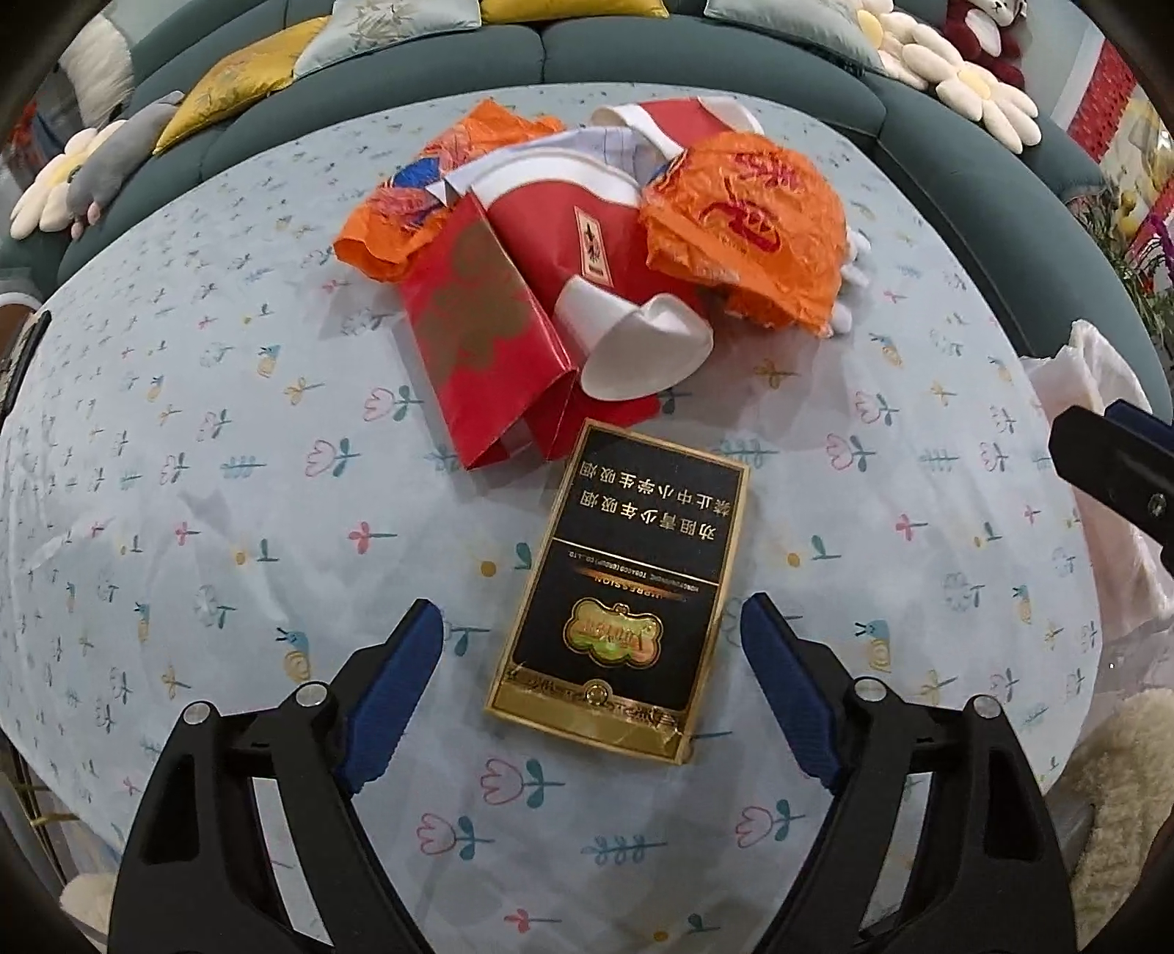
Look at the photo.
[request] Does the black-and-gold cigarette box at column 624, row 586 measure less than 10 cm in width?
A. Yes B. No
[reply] A
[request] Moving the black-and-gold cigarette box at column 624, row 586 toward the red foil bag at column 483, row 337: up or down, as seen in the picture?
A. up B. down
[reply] A
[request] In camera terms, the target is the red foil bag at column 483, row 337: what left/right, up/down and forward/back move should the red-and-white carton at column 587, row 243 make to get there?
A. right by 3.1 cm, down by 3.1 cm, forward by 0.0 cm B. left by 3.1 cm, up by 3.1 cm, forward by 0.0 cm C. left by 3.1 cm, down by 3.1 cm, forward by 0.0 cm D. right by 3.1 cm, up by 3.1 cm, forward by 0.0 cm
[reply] C
